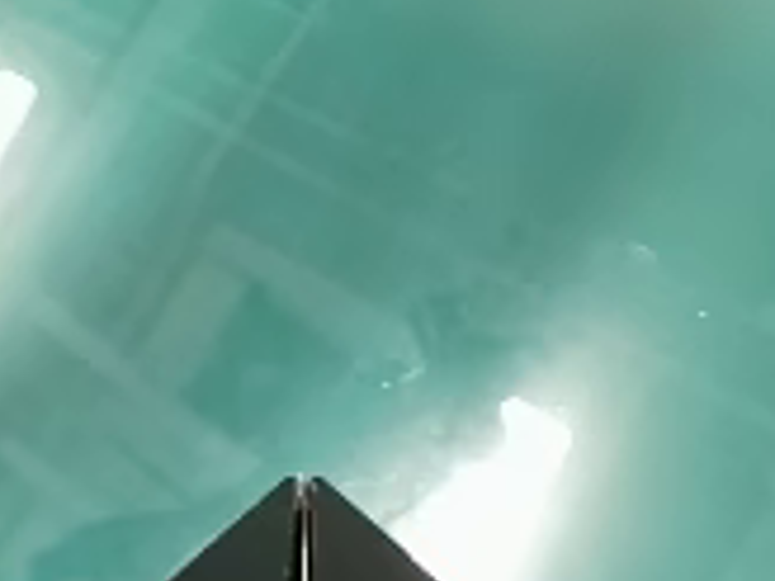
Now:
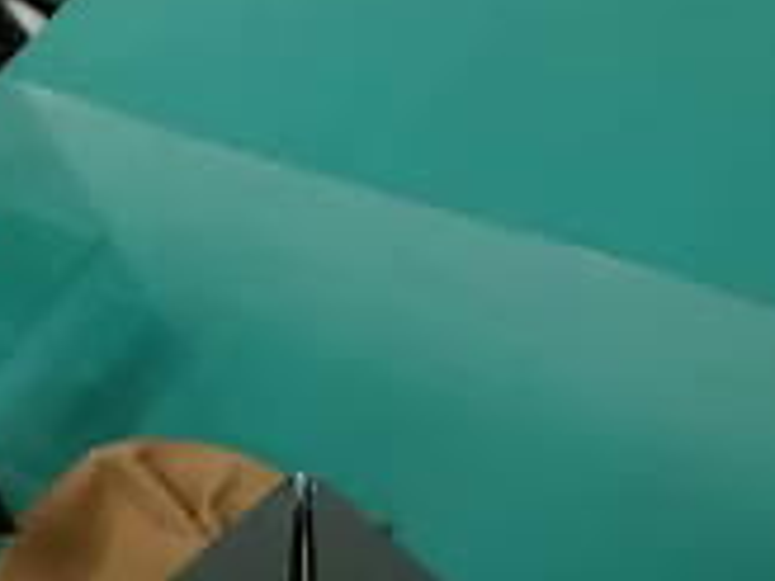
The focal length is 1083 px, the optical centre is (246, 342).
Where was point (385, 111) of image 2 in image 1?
out of view
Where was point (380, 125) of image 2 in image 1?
out of view
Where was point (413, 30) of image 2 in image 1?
out of view
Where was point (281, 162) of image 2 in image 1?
out of view
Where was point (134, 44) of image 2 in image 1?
out of view
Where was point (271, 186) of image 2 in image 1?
out of view
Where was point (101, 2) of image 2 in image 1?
out of view
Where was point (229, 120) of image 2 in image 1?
out of view
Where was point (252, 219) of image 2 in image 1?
out of view
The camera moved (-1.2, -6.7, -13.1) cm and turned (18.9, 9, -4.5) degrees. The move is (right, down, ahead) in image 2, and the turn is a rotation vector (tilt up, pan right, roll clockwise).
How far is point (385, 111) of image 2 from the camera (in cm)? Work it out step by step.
In image 1: out of view, so can't triangulate
Depth by eye ≈ 85.1 cm
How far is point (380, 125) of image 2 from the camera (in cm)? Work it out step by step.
In image 1: out of view, so can't triangulate
Depth by eye ≈ 84.3 cm
